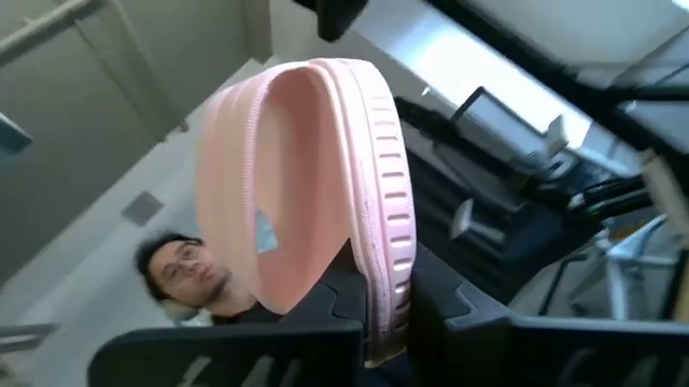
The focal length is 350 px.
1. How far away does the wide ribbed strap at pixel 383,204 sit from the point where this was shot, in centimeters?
8.7cm
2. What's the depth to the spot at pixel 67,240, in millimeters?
2848mm
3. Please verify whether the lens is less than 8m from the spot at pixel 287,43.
yes
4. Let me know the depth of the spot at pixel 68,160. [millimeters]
2586mm
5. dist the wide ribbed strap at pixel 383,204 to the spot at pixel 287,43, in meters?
3.474m
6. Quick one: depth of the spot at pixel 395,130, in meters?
0.094m
